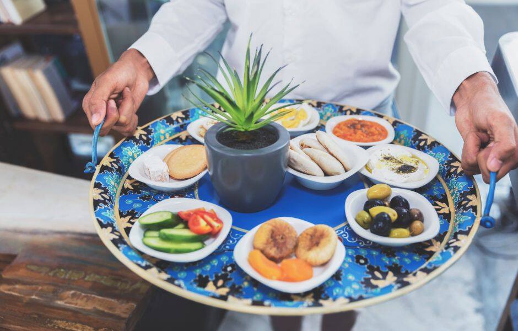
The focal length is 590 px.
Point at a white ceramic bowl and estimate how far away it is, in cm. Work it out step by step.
Position in the image: (282, 284)
Edge pixels: (233, 254), (339, 267)
Size in the image = √((339 − 233)² + (267 − 254)²) = 107 px
Actual size ≈ 14.0 cm
Depth = focal length × actual size / size in the image = 590 × 14.0 / 107 = 77.2 cm
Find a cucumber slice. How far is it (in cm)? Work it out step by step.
Position in the image: (172, 245)
Edge pixels: (142, 241), (204, 246)
Size in the image = √((204 − 142)² + (246 − 241)²) = 62 px
Actual size ≈ 8.3 cm
Depth = focal length × actual size / size in the image = 590 × 8.3 / 62 = 79.0 cm
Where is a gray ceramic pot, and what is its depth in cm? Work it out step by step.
Position in the image: (247, 170)
Edge pixels: (209, 170), (285, 170)
Size in the image = 285 − 209 = 76 px
Actual size ≈ 11.1 cm
Depth = focal length × actual size / size in the image = 590 × 11.1 / 76 = 86.2 cm
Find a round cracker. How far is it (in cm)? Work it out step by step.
Position in the image: (187, 161)
Edge pixels: (169, 172), (204, 151)
Size in the image = √((204 − 169)² + (172 − 151)²) = 41 px
Actual size ≈ 6.8 cm
Depth = focal length × actual size / size in the image = 590 × 6.8 / 41 = 97.9 cm
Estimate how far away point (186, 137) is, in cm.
109.6
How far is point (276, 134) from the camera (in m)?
0.877
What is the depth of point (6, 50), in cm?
181.9
